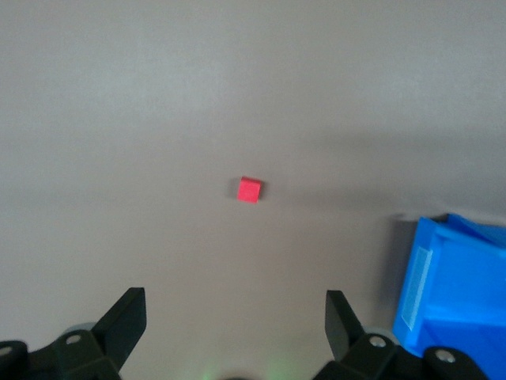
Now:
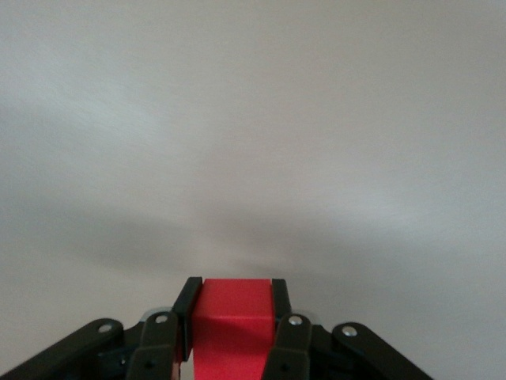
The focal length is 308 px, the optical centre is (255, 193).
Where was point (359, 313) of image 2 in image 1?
[405, 143]
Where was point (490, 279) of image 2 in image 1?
[478, 101]
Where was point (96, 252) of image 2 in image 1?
[270, 153]
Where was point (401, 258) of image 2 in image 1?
[421, 107]
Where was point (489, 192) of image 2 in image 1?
[466, 52]
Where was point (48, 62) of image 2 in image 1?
[222, 74]
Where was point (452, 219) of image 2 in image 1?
[446, 76]
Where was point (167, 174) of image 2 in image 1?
[290, 106]
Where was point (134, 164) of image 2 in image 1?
[274, 107]
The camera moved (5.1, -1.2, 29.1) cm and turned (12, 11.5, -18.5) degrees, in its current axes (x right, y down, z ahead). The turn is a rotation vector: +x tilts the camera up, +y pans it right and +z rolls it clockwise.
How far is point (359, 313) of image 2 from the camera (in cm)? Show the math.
Match in image 1: (405, 143)
Lens distortion: small
Corrected for the turn = (405, 143) rotated by (-12, -11.5, 18.5) degrees = (333, 245)
Shift in y = 245 - 313 = -68 px
Pixels from centre = 245 - 193 = 52 px
Depth = (focal length × move down - pixels from centre × move ahead) / shift = (308 × (-1.2) - 52 × 29.1) / (-68) = (-369.6 - 1513.2) / (-68) = -1882.8 / (-68) = 27.7 cm
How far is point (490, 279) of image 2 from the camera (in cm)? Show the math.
Match in image 1: (478, 101)
Lens distortion: small
Corrected for the turn = (478, 101) rotated by (-12, -11.5, 18.5) degrees = (398, 229)
Shift in x = 398 - 490 = -92 px
Pixels from centre = 398 - 255 = 143 px
Depth = (focal length × move right - pixels from centre × move ahead) / shift = (308 × 5.1 - 143 × 29.1) / (-92) = (1570.8 - 4161.3) / (-92) = -2590.5 / (-92) = 28.2 cm
